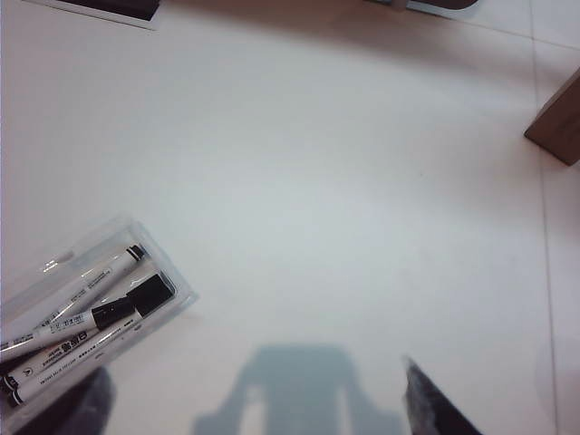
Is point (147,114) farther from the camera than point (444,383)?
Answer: yes
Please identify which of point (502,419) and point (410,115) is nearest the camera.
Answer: point (502,419)
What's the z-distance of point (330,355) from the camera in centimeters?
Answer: 36.8cm
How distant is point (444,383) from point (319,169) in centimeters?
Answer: 24.6cm
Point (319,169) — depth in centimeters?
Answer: 46.1cm
